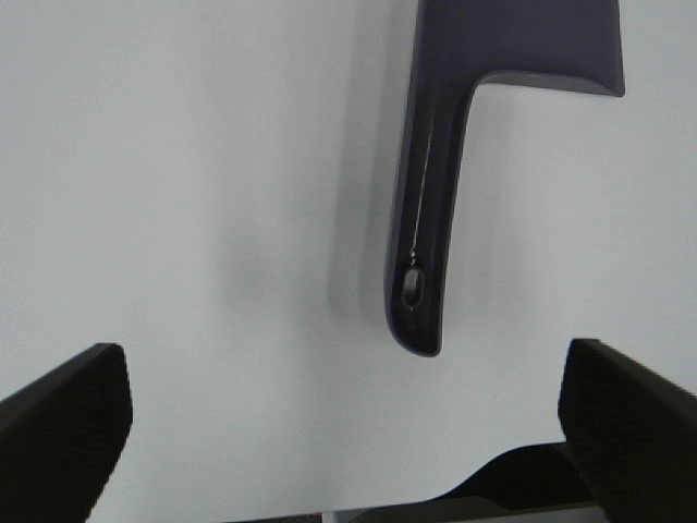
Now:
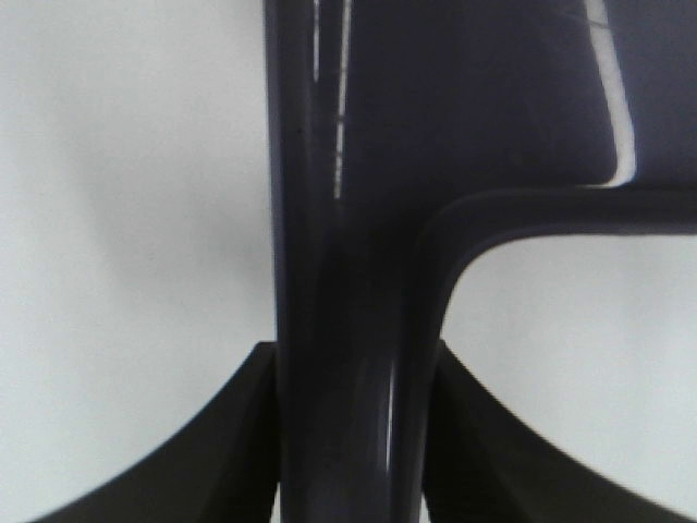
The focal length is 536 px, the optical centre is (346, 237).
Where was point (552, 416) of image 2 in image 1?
[523, 278]
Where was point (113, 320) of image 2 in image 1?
[265, 168]
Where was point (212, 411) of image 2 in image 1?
on the gripper
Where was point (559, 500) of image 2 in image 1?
on the gripper
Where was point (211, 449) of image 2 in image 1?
on the gripper
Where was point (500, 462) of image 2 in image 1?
on the gripper
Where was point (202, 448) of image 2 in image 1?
on the gripper
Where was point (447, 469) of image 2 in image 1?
on the gripper
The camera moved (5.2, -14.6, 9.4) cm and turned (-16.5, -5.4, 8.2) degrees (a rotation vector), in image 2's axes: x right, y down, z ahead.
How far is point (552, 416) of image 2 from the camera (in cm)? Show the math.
Same point in image 1: (523, 278)
Lens distortion: small
With the camera's turn undone = (523, 278) rotated by (16.5, 5.4, -8.2) degrees = (580, 89)
Disparity in y = 89 - 416 = -327 px
Pixels from centre = 89 - 237 = -148 px
Depth = (focal length × move down - pixels from centre × move ahead) / disparity = (536 × (-14.6) - (-148) × 9.4) / (-327) = (-7825.6 - (-1391.2)) / (-327) = -6434.4 / (-327) = 19.7 cm
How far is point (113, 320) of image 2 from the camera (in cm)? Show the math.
Same point in image 1: (265, 168)
Lens distortion: small
With the camera's turn undone = (265, 168) rotated by (16.5, 5.4, -8.2) degrees = (291, 12)
Disparity in y = 12 - 320 = -308 px
Pixels from centre = 12 - 237 = -225 px
Depth = (focal length × move down - pixels from centre × move ahead) / disparity = (536 × (-14.6) - (-225) × 9.4) / (-308) = (-7825.6 - (-2115)) / (-308) = -5710.6 / (-308) = 18.5 cm
